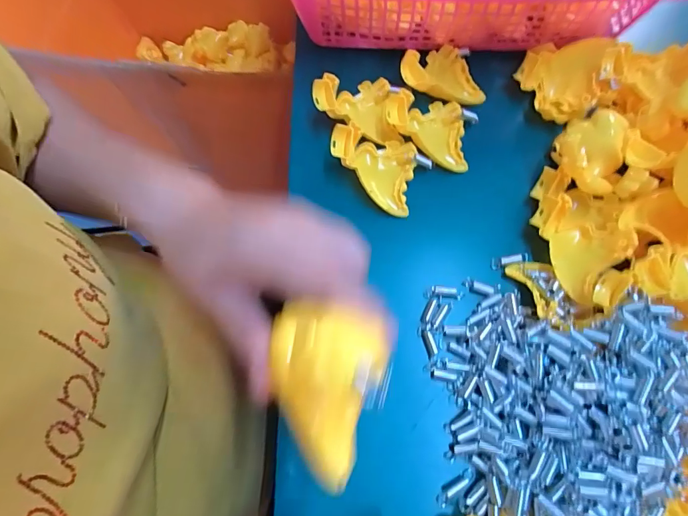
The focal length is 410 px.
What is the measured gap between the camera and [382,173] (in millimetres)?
321

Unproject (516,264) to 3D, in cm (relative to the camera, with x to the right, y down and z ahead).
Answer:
(13.0, 0.5, 29.9)

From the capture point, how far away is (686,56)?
301mm

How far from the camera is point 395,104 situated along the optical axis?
31.6 centimetres

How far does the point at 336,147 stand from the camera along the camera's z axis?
1.018 ft

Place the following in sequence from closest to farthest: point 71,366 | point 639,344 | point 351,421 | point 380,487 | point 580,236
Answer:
point 351,421
point 71,366
point 639,344
point 380,487
point 580,236

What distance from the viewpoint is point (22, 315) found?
0.612 feet

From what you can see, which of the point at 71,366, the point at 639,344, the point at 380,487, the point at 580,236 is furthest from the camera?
the point at 580,236

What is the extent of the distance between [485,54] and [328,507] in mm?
384

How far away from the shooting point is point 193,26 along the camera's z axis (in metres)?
0.868

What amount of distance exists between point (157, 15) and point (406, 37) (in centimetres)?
71.5

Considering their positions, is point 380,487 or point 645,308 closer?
point 645,308

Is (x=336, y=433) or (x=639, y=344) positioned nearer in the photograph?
(x=336, y=433)

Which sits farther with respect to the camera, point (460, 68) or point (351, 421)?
point (460, 68)

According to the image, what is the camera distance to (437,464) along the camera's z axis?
0.266 meters

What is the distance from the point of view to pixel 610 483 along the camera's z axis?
0.712ft

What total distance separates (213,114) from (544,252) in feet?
1.254

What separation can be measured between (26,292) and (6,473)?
73 millimetres

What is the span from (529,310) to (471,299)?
0.041 meters

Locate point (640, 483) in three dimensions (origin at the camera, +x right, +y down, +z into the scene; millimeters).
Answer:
(161, 122, 211)

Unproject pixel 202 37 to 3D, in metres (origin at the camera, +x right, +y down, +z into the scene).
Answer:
(-0.291, -0.462, 0.890)

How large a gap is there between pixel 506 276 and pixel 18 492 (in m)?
0.292

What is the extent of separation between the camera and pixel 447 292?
0.974 feet
